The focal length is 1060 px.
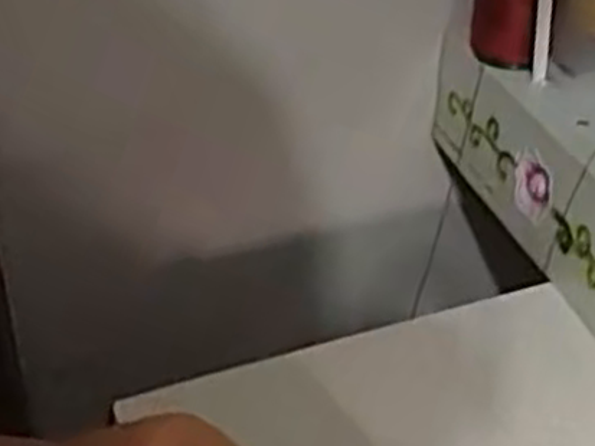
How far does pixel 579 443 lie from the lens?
16.59 inches

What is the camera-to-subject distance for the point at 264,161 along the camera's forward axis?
53.6 centimetres

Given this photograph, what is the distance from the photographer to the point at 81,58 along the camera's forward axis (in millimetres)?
510

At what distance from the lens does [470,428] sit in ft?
1.41

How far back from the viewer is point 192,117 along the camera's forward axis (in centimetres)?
52.5

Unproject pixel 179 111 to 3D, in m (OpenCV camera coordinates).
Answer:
(-0.056, -0.054, 0.524)

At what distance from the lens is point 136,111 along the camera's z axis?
20.87 inches

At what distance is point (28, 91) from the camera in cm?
53.1

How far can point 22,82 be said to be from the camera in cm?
52.8

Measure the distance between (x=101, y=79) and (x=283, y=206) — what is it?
0.11 metres

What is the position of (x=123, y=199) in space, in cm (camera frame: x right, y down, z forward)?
(-9.0, -1.3, 57.0)

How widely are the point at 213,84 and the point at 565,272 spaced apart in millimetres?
186

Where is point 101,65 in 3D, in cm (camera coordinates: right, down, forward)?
(-9.1, -7.4, 51.1)

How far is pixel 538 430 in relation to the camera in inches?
16.90

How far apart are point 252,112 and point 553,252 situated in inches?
6.22

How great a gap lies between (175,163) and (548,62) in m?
0.19
